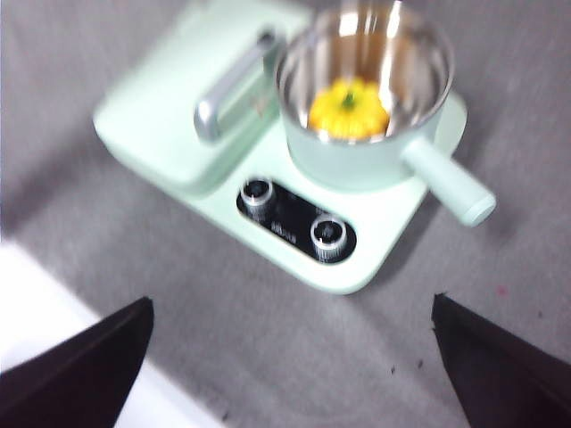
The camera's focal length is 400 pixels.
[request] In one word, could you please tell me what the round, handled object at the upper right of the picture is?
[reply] Pot
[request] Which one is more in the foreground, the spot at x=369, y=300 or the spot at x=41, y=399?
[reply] The spot at x=41, y=399
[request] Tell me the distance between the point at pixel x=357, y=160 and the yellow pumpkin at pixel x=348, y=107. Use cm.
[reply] Around 6.6 centimeters
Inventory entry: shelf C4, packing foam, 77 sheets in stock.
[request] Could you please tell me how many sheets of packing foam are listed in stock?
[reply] There are 77 sheets of packing foam in stock.
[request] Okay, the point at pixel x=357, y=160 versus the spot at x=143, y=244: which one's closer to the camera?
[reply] The point at pixel x=357, y=160
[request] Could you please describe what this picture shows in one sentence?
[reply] A mint-green toy-like cooker with two knobs sits on a dark grey surface, holding a pot with a yellow, pumpkin-like object inside, with dark gripper fingers at the lower corners.
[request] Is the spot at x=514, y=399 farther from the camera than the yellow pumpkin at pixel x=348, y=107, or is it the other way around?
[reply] The yellow pumpkin at pixel x=348, y=107
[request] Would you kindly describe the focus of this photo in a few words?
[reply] Slightly soft and blurry
